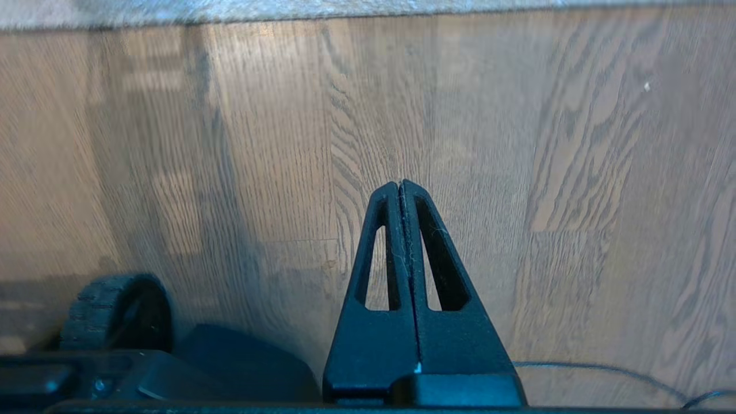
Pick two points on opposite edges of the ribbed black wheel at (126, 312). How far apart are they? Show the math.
True size ~ 12.1 cm
Opposite edges: (69, 311), (170, 313)
Size in pixels = sqrt((170 - 69)**2 + (313 - 311)**2) = 101 px
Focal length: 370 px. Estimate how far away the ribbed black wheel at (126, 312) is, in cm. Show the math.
Distance = focal length * true size / size in pixels = 370 * 12.1 / 101 = 44.3 cm
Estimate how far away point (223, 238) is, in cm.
50.1
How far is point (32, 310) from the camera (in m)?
0.550
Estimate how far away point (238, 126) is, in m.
0.440
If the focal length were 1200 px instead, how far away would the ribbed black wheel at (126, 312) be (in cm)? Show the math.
Distance = focal length * true size / size in pixels = 1200 * 12.1 / 101 = 143.8 cm
